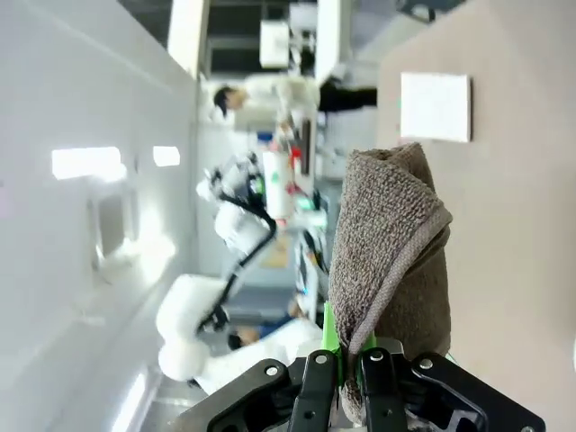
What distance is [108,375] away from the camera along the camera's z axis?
2498 millimetres

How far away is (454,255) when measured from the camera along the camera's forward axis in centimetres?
49.3

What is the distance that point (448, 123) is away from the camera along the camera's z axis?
0.451 metres

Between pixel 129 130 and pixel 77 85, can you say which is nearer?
pixel 77 85

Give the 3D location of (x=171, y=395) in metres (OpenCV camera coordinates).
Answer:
(-1.313, 1.989, 3.357)

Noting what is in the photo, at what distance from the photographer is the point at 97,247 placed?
249.2 centimetres

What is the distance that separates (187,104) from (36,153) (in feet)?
13.328

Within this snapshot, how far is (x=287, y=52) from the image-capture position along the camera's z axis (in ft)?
14.628

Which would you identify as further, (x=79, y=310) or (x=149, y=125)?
(x=149, y=125)

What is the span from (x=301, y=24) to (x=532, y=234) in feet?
16.422

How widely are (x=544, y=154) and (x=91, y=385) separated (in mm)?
3013

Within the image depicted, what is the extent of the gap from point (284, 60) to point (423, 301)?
197.99 inches

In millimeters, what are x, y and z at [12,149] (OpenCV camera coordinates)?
(-1538, -433, 1368)

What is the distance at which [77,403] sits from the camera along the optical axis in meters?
1.916

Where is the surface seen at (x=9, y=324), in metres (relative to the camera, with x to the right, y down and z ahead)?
(-1.553, 0.558, 1.329)

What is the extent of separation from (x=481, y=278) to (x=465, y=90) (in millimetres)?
285

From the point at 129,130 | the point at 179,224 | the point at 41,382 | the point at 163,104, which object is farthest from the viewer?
the point at 179,224

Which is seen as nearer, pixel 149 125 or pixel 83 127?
pixel 83 127

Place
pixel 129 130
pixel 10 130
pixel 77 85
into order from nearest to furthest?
pixel 10 130 < pixel 77 85 < pixel 129 130

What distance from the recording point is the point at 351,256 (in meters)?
0.120

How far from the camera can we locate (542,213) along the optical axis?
0.293 m

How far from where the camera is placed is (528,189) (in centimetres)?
31.7

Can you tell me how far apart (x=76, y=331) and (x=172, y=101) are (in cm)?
356.5
